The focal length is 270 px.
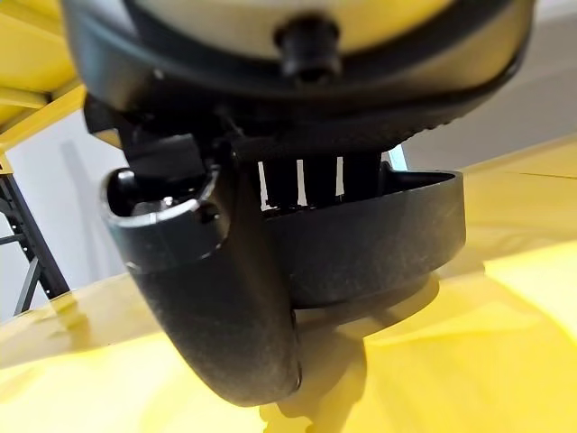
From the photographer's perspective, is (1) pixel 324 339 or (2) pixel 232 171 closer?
(2) pixel 232 171

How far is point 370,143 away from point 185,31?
5.3 centimetres

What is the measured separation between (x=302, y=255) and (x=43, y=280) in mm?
851

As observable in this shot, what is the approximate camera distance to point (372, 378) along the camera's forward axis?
9.5cm

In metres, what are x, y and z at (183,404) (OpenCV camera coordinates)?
(-0.045, 0.076, 0.116)

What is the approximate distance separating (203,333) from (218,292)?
1.1 centimetres

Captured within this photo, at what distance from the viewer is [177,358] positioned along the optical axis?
6.02 inches

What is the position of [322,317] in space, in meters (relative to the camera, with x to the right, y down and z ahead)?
(0.016, 0.042, 0.126)

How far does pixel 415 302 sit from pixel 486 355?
0.121 feet

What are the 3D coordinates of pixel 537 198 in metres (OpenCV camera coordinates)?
(0.183, -0.020, 0.199)

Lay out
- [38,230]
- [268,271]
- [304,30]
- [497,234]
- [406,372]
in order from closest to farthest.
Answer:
[304,30], [268,271], [406,372], [497,234], [38,230]

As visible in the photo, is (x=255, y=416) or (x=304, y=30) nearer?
(x=304, y=30)

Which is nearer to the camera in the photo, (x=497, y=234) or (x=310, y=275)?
(x=310, y=275)

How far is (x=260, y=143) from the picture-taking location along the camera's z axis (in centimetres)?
6.7

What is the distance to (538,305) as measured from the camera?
0.334 feet

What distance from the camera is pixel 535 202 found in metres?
0.193

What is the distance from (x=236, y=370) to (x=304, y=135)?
2.34 inches

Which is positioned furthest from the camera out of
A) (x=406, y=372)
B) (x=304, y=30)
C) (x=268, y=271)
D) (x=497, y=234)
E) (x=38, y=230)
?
(x=38, y=230)

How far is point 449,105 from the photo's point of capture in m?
0.061

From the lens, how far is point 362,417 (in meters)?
0.083

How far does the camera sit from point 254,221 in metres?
0.065

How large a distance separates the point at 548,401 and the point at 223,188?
0.100 meters

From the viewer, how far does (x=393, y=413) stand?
0.081 meters
